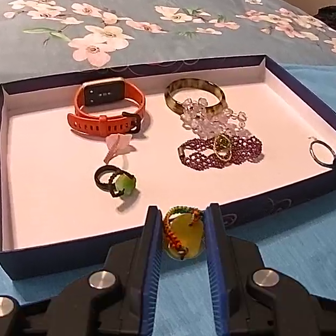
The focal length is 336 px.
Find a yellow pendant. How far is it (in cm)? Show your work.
Position in the image: (185, 235)
Endpoints: (182, 205), (185, 259)
Size in the image = sqrt((185 - 182)^2 + (259 - 205)^2) = 54 px
True size: about 2.0 cm
Distance from the camera = focal length * true size / size in the image = 336 * 2.0 / 54 = 12.4 cm
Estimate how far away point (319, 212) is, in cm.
23.9
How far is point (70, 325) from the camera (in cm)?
6.1
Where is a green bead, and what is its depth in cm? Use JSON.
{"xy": [116, 181], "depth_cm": 23.1}
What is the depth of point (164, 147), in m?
0.279
